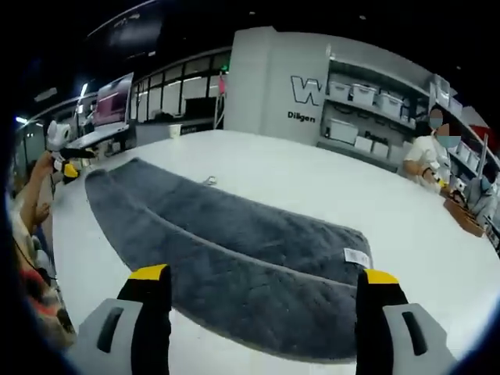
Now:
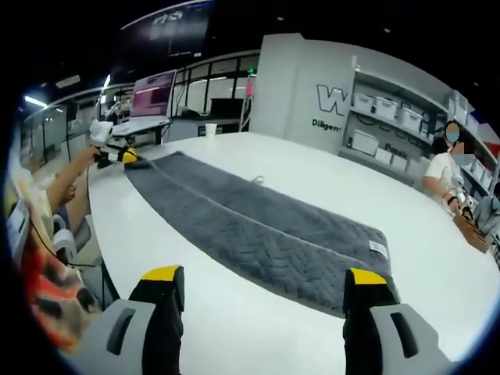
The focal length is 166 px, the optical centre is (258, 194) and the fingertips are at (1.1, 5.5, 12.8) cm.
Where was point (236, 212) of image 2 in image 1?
[173, 224]
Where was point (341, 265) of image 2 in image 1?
[299, 290]
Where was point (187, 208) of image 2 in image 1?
[126, 224]
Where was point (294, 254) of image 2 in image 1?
[231, 278]
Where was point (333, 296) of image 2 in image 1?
[280, 335]
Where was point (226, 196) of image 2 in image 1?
[169, 205]
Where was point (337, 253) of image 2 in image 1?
[296, 272]
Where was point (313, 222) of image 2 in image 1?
[267, 229]
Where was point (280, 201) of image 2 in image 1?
[229, 205]
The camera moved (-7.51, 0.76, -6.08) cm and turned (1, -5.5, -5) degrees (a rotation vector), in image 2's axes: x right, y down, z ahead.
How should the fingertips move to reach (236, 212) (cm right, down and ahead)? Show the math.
Same point in image 1: (173, 224)
Lens distortion: too large to triangulate
Depth ≈ 31.0 cm
Right of the camera ≈ -4.3 cm
Down from the camera ≈ 3.3 cm
Offset = (right, down, depth) - fingertips = (-4.3, 3.3, 31.0) - (1.1, 5.5, 12.8) = (-5.4, -2.2, 18.2) cm
Is that point where the fingertips would close? no
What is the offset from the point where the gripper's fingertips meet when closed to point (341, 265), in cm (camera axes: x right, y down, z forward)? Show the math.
Same point in image 1: (299, 290)
Lens distortion: large, but it mostly cancels out here
Corrected for the turn = (299, 290) rotated by (-1, 5.5, 5) degrees = (308, 301)
Disparity in y = 301 - 265 = 36 px
Pixels from centre = 301 - 194 = 107 px
Depth = (focal length · move down - pixels from centre · move ahead) / disparity = (166 · 0.76 - 107 · (-6.08)) / 36 = (126.16 - (-650.56)) / 36 = 776.72 / 36 = 21.6 cm
Right of the camera ≈ 12.6 cm
Down from the camera ≈ 10.8 cm
Offset = (right, down, depth) - fingertips = (12.6, 10.8, 21.6) - (1.1, 5.5, 12.8) = (11.5, 5.3, 8.8) cm
Is that point where the fingertips would close? no
